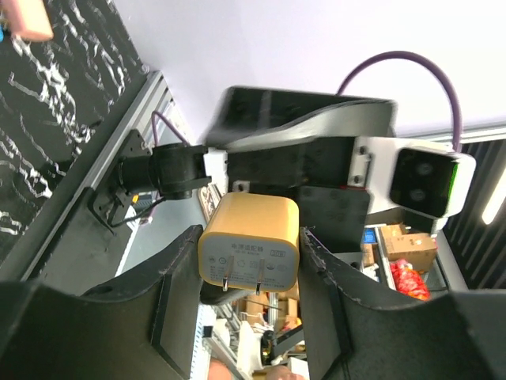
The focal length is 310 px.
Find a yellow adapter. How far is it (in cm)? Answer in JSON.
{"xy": [248, 243], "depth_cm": 12.5}
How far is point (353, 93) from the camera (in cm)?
73.7
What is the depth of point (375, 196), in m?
0.218
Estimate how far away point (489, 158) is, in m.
3.006
